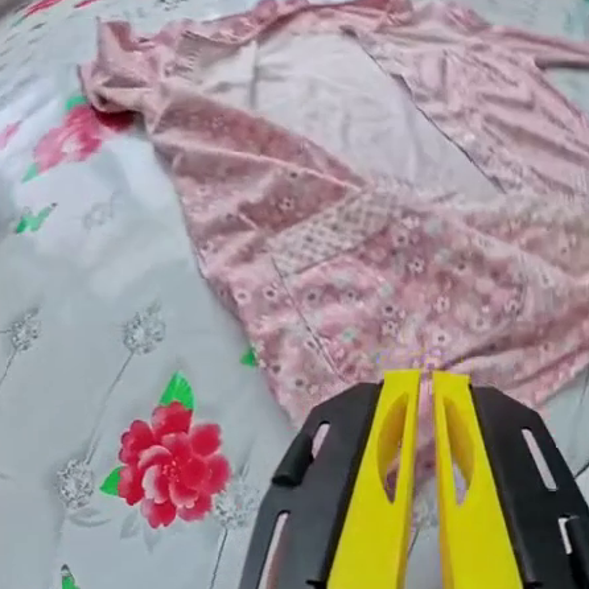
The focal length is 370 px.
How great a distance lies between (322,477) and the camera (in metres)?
0.078

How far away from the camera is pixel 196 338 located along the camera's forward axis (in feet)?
0.742

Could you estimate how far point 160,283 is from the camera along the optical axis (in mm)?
250

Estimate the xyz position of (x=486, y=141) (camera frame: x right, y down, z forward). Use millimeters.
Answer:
(170, -156, 317)

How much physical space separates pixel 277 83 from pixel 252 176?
5.78 inches

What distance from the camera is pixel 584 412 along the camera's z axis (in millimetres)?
182

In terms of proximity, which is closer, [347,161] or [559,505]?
[559,505]

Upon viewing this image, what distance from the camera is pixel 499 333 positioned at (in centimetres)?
21.4

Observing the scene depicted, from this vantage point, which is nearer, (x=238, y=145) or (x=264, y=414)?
(x=264, y=414)

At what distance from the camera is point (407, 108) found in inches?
13.44

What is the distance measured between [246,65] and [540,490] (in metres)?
0.452

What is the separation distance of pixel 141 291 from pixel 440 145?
268mm

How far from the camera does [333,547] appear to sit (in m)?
0.062

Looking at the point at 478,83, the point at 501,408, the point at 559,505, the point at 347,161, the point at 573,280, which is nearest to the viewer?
the point at 559,505

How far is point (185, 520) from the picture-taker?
6.80 inches

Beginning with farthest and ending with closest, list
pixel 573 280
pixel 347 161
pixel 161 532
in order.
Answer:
pixel 347 161
pixel 573 280
pixel 161 532

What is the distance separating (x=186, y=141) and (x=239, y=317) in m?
0.182

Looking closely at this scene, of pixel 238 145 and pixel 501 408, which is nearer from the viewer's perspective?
pixel 501 408

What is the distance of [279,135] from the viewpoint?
308mm

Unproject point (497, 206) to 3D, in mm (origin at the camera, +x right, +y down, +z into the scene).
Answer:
(160, -80, 276)

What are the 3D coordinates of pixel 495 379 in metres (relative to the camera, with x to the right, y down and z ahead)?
(0.123, 0.051, 0.203)

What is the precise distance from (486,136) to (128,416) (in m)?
0.371

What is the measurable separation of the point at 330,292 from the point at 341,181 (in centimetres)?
9.6
